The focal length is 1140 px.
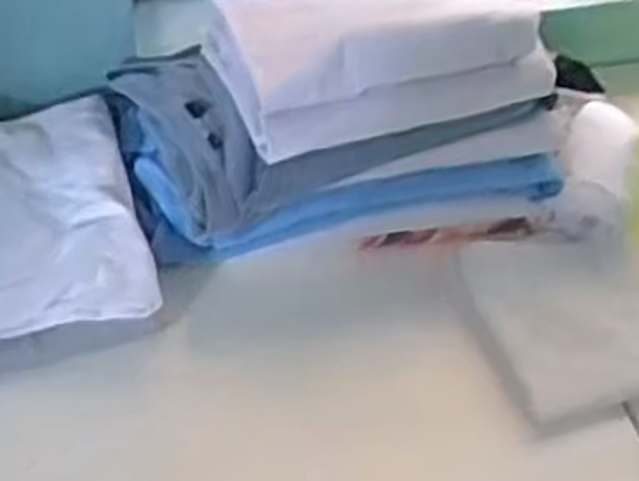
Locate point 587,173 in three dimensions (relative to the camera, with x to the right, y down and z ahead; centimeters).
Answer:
(18.7, -4.6, 81.3)

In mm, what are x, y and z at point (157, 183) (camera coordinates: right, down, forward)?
(-109, -38, 766)

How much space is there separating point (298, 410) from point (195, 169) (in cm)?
20.4

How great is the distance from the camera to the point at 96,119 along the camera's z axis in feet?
2.646

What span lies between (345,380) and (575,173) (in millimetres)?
219

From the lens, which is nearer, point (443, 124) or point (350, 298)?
point (443, 124)

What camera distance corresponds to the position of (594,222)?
2.634ft

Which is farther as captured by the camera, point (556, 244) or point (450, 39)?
point (556, 244)

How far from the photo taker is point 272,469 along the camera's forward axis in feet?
2.736

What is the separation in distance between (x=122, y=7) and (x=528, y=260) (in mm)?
332

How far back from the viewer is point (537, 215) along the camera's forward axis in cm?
81.3

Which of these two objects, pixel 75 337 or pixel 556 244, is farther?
pixel 556 244

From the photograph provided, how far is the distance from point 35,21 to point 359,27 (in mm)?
221

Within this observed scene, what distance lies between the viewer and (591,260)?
0.800 meters

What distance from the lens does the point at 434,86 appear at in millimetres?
731

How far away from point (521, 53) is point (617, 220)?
0.143 meters

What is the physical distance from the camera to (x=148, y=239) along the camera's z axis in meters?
0.755

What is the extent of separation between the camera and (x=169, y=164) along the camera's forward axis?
2.507 feet

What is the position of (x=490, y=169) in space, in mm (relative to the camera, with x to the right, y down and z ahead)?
(116, -48, 792)

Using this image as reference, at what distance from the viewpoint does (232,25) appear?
0.764 metres

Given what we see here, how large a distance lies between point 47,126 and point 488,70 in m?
0.305
